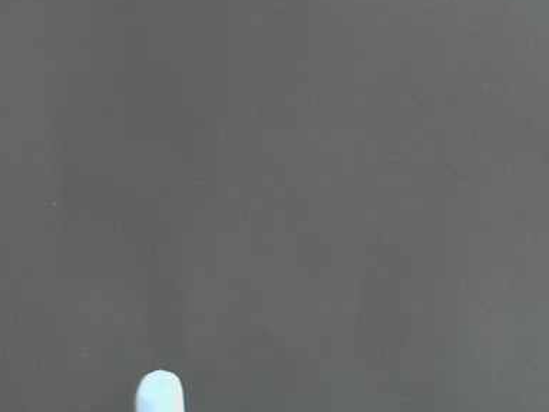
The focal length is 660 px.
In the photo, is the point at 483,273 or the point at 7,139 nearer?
the point at 483,273

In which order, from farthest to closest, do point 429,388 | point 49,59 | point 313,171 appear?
point 49,59 → point 313,171 → point 429,388

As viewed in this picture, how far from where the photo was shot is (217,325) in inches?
11.84

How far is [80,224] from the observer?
0.32m

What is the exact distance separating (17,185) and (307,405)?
17.7cm

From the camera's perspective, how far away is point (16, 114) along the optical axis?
1.095ft

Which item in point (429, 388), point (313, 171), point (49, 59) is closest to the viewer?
point (429, 388)

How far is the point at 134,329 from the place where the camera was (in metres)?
0.31

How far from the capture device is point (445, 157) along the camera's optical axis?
28.7 cm

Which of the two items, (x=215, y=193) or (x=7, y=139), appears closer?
(x=215, y=193)

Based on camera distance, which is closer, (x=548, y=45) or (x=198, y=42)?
(x=548, y=45)

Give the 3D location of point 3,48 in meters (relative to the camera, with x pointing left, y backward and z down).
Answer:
(0.136, -0.339, -0.079)

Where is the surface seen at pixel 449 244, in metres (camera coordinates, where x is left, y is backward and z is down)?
(-0.075, -0.282, 0.017)

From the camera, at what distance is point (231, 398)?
29.6 cm

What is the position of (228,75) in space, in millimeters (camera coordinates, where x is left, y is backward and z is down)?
(21, -311, -60)

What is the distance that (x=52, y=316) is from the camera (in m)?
0.32

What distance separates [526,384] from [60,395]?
213 millimetres

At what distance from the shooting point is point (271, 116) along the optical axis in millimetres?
305

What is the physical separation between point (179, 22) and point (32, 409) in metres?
0.20

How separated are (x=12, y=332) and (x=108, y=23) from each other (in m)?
0.16

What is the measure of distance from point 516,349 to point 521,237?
4.7 centimetres

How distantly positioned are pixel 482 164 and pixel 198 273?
0.441ft

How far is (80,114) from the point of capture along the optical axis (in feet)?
1.07
